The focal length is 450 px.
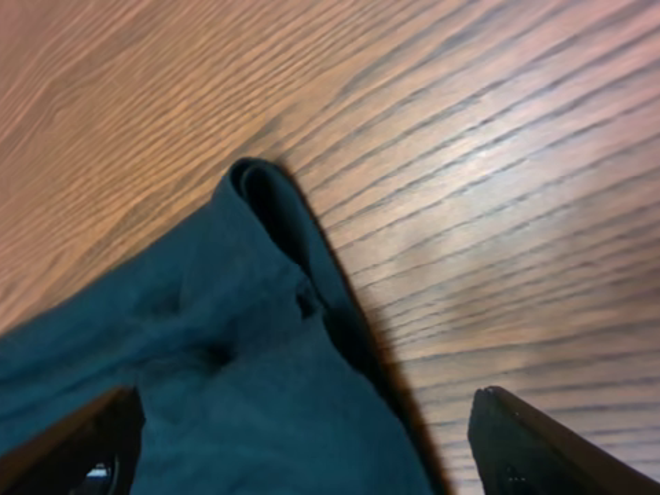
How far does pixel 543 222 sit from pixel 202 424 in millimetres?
189

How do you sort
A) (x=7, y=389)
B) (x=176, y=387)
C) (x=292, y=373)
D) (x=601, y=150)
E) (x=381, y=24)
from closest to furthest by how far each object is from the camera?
1. (x=601, y=150)
2. (x=381, y=24)
3. (x=292, y=373)
4. (x=176, y=387)
5. (x=7, y=389)

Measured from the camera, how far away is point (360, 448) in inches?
7.74

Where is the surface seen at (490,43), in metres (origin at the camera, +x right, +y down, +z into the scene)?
(0.058, -0.074, 0.163)

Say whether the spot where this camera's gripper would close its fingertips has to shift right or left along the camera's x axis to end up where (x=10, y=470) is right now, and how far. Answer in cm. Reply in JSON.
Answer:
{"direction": "left", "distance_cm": 3.7}

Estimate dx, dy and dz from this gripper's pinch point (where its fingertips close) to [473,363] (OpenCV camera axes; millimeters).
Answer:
(62, 11, 84)

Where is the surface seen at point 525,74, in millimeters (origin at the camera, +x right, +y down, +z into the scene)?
(68, -60, 159)

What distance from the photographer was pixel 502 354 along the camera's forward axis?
17.3 cm

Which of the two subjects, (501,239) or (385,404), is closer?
(501,239)

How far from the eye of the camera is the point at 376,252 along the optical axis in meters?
0.19

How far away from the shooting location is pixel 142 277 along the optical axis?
24.9cm

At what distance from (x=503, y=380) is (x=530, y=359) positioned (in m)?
0.01

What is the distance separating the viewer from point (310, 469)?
8.31 inches

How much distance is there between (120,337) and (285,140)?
16.0 centimetres

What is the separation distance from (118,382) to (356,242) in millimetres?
180

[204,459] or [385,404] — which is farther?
[204,459]

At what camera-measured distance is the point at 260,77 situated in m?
0.21

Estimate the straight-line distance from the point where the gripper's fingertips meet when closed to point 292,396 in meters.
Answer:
0.11

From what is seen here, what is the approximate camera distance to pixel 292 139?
0.667 feet

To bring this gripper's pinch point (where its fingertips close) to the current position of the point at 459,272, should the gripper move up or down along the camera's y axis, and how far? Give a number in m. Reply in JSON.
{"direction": "up", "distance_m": 0.024}

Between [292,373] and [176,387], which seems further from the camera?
[176,387]

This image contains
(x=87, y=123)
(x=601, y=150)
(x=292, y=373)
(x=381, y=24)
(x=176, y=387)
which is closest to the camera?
(x=601, y=150)

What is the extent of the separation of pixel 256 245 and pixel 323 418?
3.31 inches

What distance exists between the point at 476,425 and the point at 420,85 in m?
0.13

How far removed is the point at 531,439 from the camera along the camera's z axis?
72 mm

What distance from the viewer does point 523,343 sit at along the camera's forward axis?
169mm

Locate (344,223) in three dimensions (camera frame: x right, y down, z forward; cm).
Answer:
(0.6, -1.1, 19.6)
